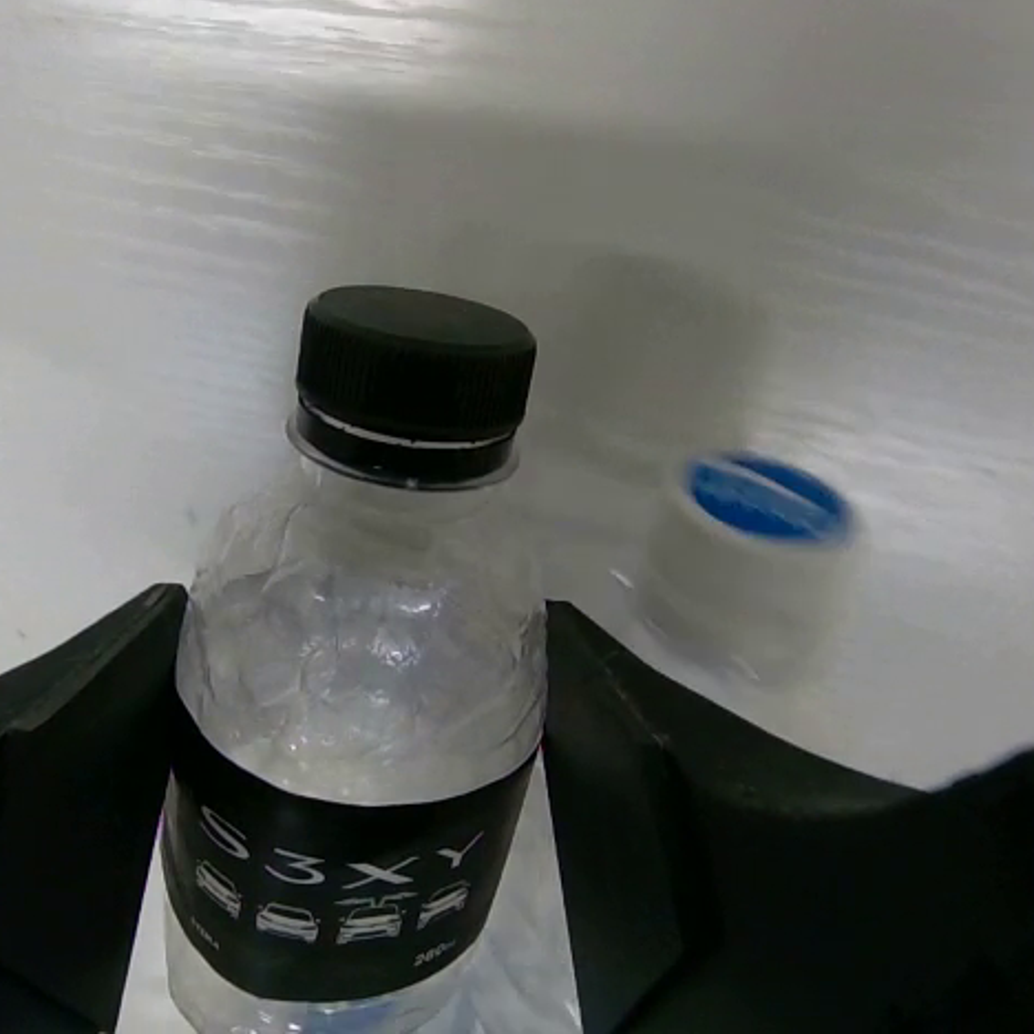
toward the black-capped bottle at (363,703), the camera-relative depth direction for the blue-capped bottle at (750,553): closer
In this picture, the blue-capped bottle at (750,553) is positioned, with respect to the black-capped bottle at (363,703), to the right.
